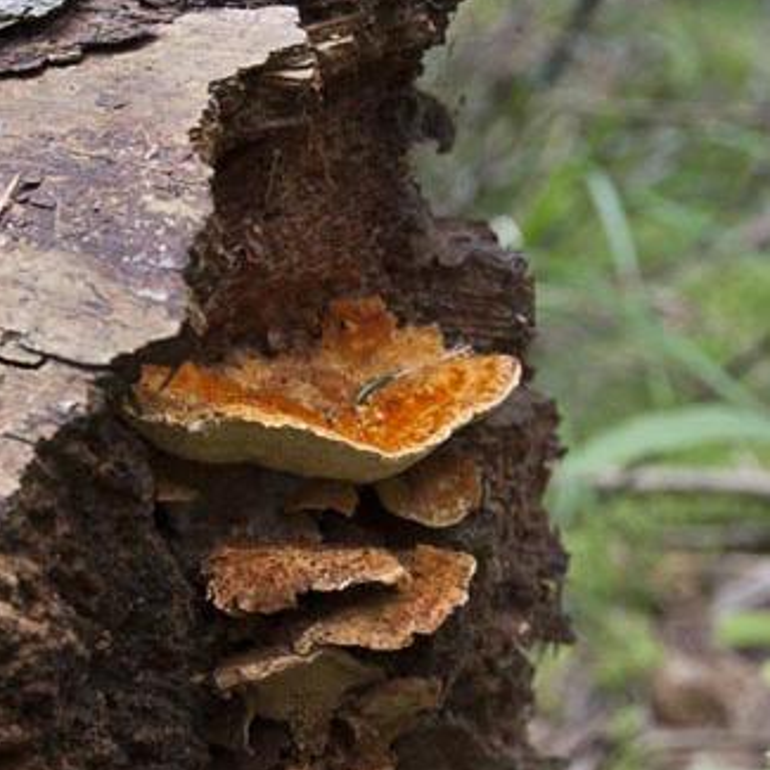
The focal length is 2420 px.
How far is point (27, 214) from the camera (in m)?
0.54
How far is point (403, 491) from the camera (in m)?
0.58
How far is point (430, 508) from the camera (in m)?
0.58
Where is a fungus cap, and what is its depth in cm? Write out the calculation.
Position in the image: (325, 399)
Edges: (131, 418), (520, 375)
Span in pixels = sqrt((520 - 131)^2 + (418 - 375)^2) = 391 px
Physical span: about 9.1 cm
Distance = focal length * physical span / span in pixels = 2420 * 9.1 / 391 = 56.3 cm
